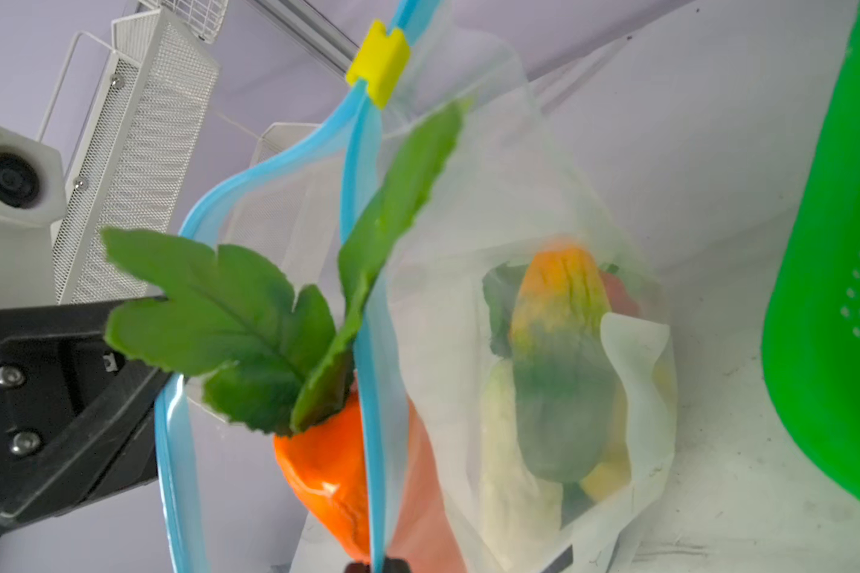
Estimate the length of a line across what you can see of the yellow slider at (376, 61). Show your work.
Real size ≈ 1.1 cm
Edges: (358, 52), (401, 74)
Apparent size = √((401 - 358)² + (74 - 52)²) = 48 px
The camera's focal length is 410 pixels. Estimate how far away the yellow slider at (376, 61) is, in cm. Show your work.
Depth = focal length × real size / apparent size = 410 × 1.1 / 48 = 9.4 cm
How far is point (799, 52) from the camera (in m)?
0.264
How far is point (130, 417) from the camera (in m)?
0.126
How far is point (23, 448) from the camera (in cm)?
12.6
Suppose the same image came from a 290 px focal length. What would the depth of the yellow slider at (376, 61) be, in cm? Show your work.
Depth = focal length × real size / apparent size = 290 × 1.1 / 48 = 6.6 cm
